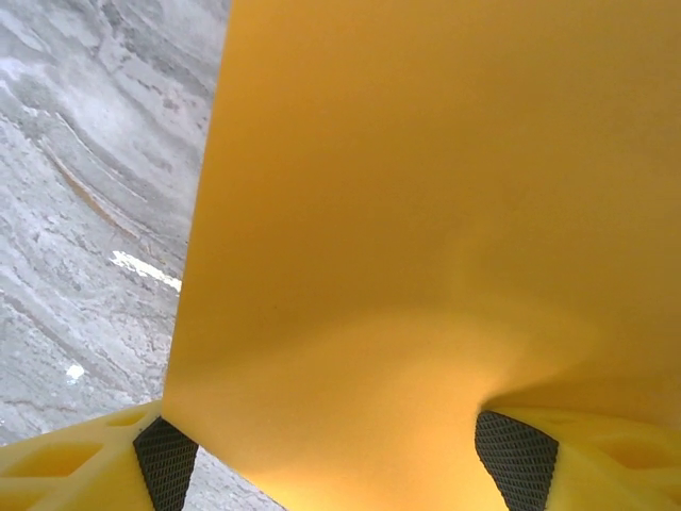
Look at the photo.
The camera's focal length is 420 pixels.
Let me know the depth of the sheet at (426, 213).
A) 0.07 metres
B) 0.13 metres
Answer:
A)
Which one is deeper in the image, the spot at pixel (98, 447) or the spot at pixel (169, 236)?
A) the spot at pixel (169, 236)
B) the spot at pixel (98, 447)
Answer:
A)
Camera distance of the spot at pixel (608, 404)?
A) 0.23 metres
B) 0.13 metres
C) 0.04 metres
D) 0.08 metres
Answer:
D)
How far does the camera sit from the spot at pixel (548, 291)?
A) 0.11 metres
B) 0.07 metres
Answer:
B)
